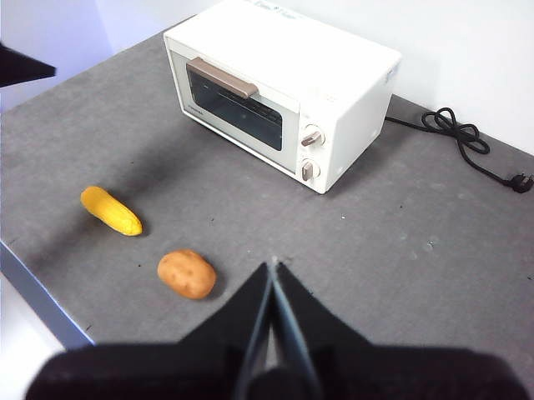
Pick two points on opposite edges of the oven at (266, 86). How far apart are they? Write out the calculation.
Actual size: about 42.6 cm
Edge pixels: (166, 48), (380, 130)
Apparent size = sqrt((380 - 166)^2 + (130 - 48)^2) = 229 px
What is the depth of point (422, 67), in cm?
80.0
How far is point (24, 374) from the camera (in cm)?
50.6
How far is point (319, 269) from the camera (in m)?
0.608
